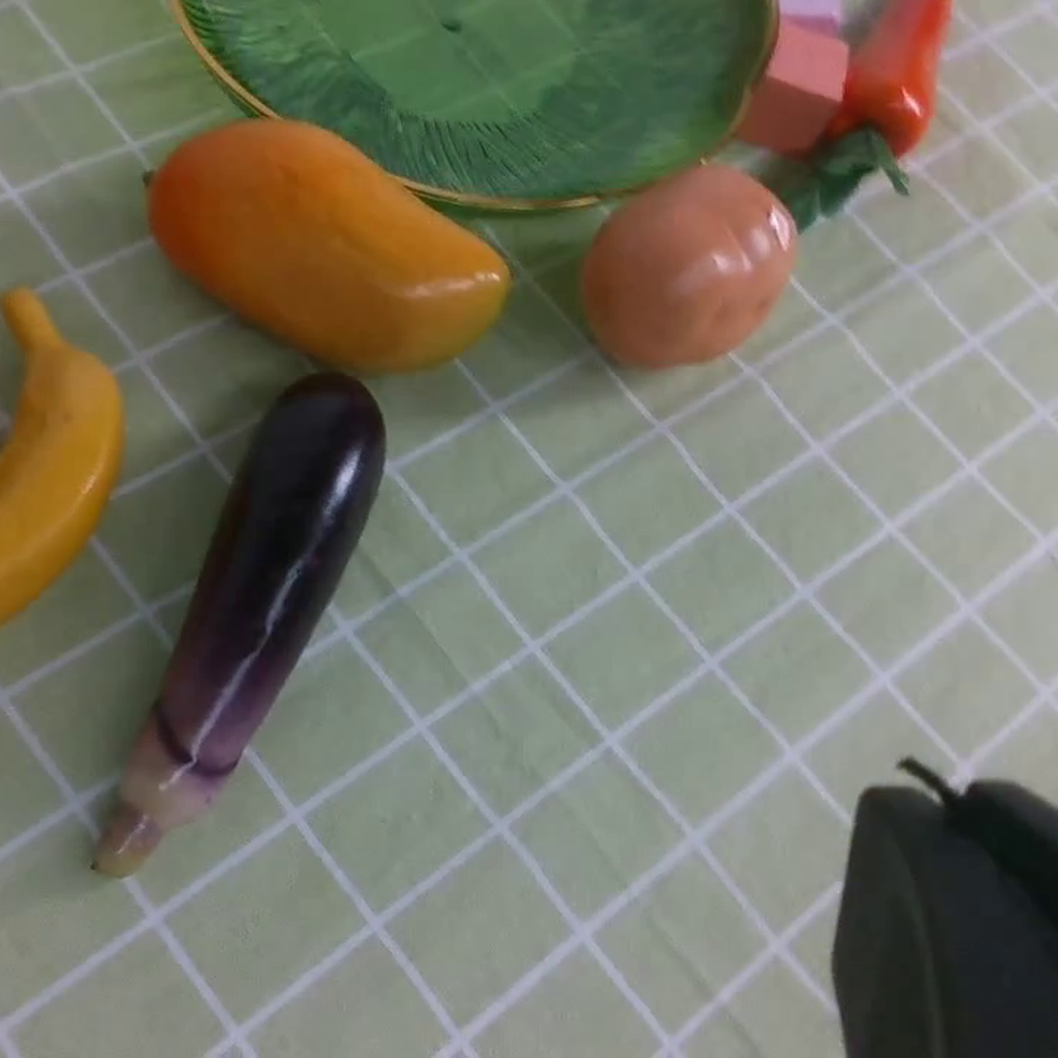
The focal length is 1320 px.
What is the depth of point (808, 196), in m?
0.544
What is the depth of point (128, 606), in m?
0.414
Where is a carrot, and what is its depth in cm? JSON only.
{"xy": [889, 97], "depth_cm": 52.6}
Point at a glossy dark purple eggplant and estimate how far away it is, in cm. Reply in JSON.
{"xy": [301, 497], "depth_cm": 39.0}
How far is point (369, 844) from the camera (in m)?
0.398
